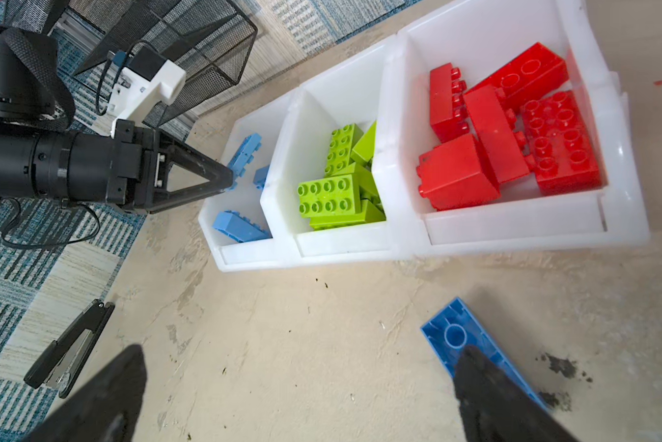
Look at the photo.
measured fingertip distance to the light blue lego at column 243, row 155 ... 0.259 meters.
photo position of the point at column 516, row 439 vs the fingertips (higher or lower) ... Lower.
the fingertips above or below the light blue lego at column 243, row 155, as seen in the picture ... Below.
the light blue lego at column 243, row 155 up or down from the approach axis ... Down.
